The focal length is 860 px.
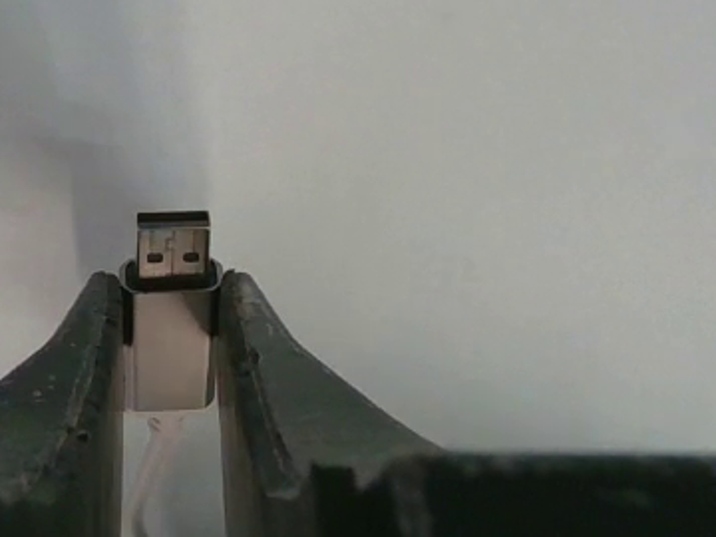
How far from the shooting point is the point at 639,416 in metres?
0.194

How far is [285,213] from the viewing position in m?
0.159

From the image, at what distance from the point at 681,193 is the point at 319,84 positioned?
0.208 ft

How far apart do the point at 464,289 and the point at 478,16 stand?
56mm

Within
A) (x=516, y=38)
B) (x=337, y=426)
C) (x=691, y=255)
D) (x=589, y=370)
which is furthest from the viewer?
(x=589, y=370)

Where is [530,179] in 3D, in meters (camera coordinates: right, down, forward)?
(0.028, -0.015, 0.154)

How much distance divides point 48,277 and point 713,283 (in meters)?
0.125

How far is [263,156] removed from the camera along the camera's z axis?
150 millimetres

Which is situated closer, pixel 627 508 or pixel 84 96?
pixel 627 508

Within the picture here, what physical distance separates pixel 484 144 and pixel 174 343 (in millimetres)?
61

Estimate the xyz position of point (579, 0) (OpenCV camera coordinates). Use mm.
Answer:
(32, -40, 132)

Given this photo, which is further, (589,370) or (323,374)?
(589,370)

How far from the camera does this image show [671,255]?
0.165 metres

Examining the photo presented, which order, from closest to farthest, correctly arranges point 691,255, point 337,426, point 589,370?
point 337,426, point 691,255, point 589,370

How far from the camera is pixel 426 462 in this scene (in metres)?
0.036

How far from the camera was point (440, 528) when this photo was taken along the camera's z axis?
34mm

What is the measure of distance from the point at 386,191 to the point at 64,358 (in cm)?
7.2

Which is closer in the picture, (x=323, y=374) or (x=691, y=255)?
(x=323, y=374)

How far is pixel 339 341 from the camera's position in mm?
180

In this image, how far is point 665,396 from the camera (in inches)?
7.47

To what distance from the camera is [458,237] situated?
0.162 metres

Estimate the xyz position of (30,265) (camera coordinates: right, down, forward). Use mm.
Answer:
(-67, 0, 167)

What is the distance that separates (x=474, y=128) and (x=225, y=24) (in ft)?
0.146
